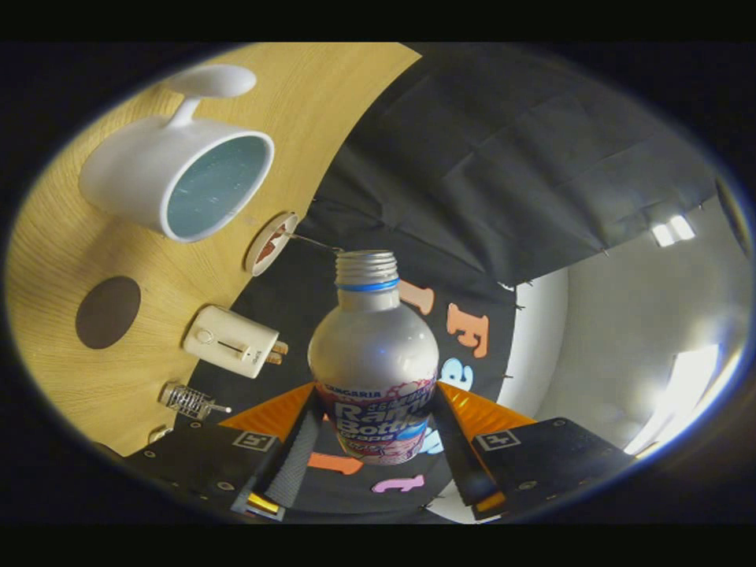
Question: Placing a thin print of this photo face up on a lightbox and looking down, which side would the white cup appear on: left or right?
Answer: left

Question: With 12 o'clock as straight ahead, which is closer to the direction of the white cup for a viewer in front of the camera looking back at it: 9 o'clock or 3 o'clock?
Answer: 3 o'clock

Question: Suppose the photo is turned upside down. Does the silver bottle at pixel [372, 349] end up nearer the bottom than the white cup?
Answer: no

Question: A rope from the camera is just long enough to reach the silver bottle at pixel [372, 349]. Would it reach the white cup too?
Answer: yes

